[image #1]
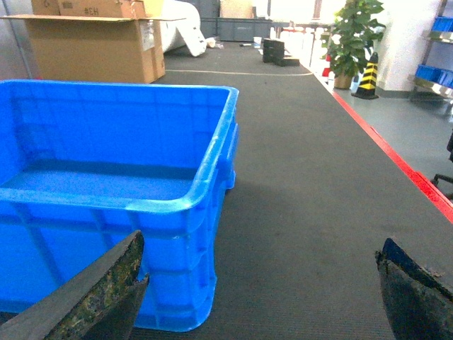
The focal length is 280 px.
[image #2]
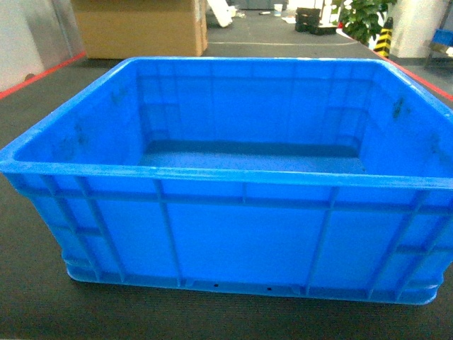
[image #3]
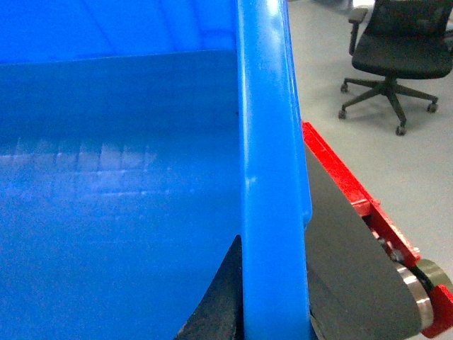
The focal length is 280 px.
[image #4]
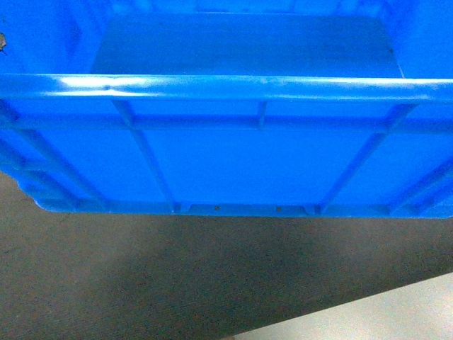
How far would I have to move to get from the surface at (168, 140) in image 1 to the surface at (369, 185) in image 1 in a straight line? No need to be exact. 387 mm
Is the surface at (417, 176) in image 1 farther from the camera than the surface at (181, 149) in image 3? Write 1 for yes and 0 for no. 1
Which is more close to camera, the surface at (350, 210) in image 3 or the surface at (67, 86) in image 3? the surface at (67, 86) in image 3
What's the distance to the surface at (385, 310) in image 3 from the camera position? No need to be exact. 361 mm
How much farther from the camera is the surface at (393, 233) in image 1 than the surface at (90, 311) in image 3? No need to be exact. 201 mm
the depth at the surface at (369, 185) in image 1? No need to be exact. 540 mm
